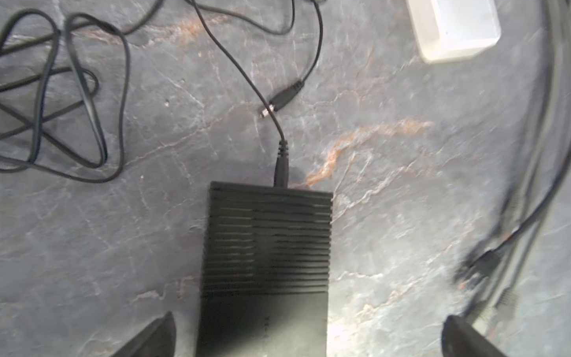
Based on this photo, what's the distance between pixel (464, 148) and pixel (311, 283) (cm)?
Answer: 17.9 cm
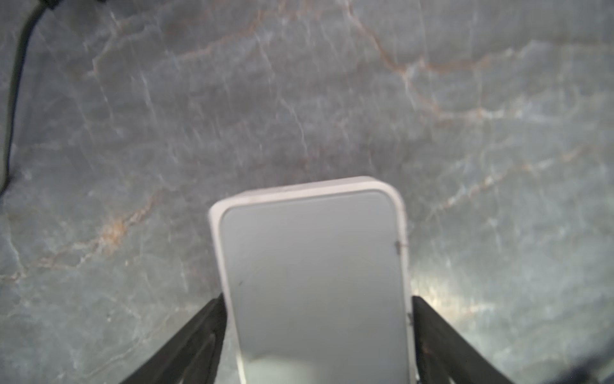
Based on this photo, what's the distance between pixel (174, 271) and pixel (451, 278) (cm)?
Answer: 13.3 cm
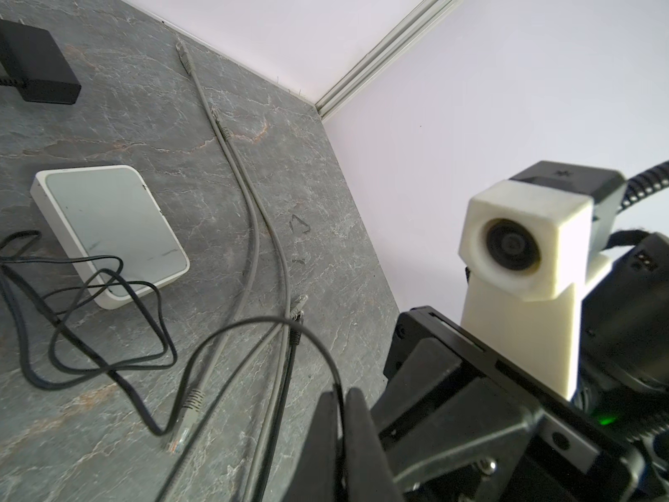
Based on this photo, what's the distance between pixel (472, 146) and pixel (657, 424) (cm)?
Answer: 54.6 cm
